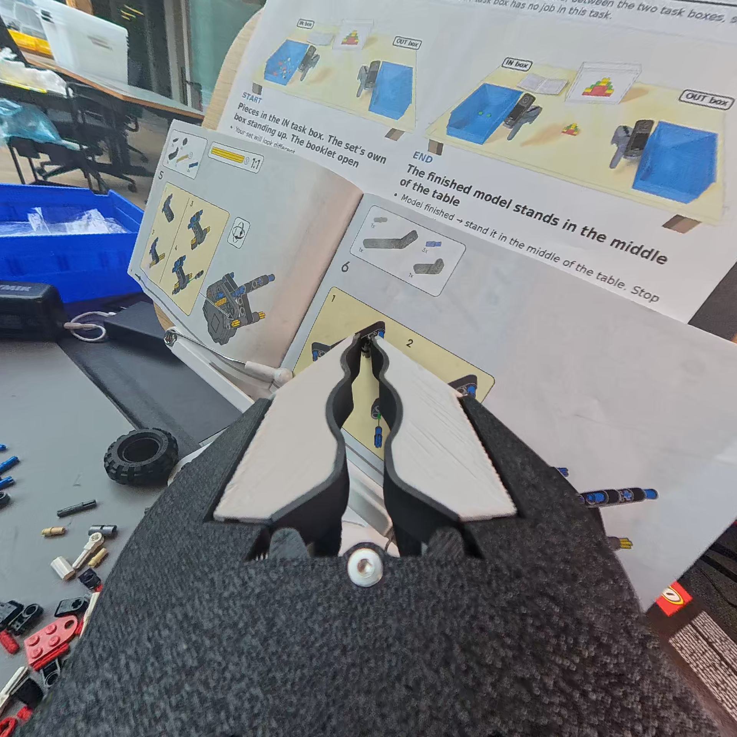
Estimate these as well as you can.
**How much distance separates the camera from the open instruction booklet @ 247,239 in millimeters? A rough figure will do. Leave out the unit.**
184

**How far off is the point at 43,568 from whoever took this picture in millimeters? A rough figure will do. Leave out the unit.**
226

**Not the pixel distance, the real one: how far is the open instruction booklet @ 247,239 from the point at 30,636 in millimeters? A rough figure will do. Leave out the unit.**
289

